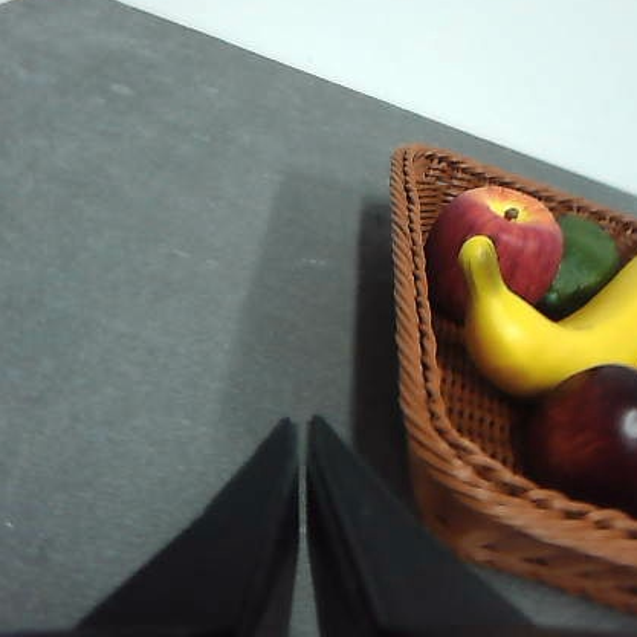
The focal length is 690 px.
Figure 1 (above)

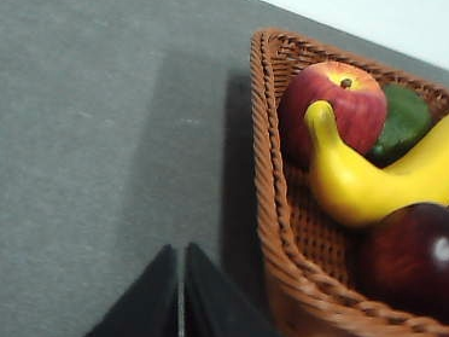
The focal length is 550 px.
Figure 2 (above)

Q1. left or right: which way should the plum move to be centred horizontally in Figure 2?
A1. Left

